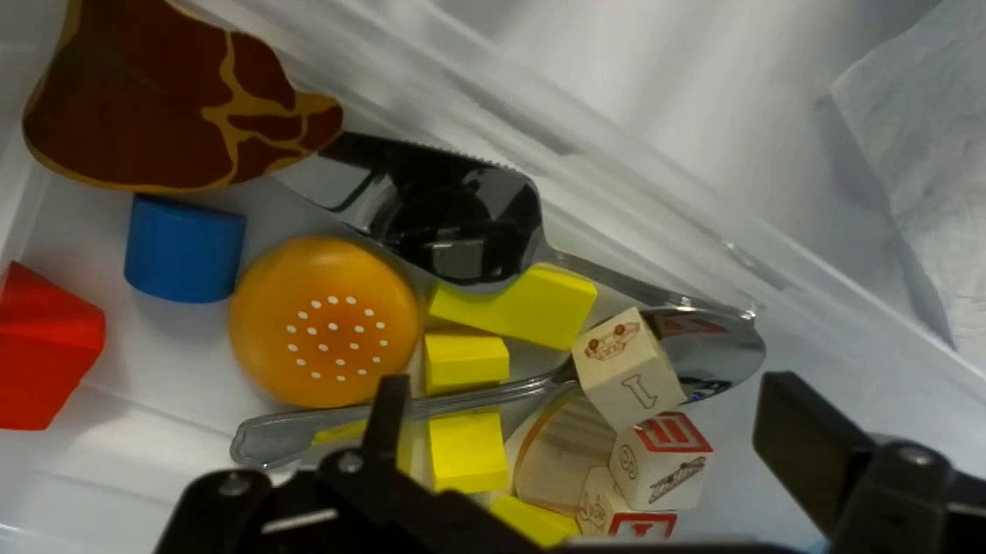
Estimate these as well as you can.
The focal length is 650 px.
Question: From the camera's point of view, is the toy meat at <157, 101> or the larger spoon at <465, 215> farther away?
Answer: the larger spoon

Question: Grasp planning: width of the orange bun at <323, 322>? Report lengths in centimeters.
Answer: 7.0 centimeters

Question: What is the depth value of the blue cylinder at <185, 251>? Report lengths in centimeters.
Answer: 21.6 centimeters

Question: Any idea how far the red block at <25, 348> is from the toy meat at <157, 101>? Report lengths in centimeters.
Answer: 8.7 centimeters

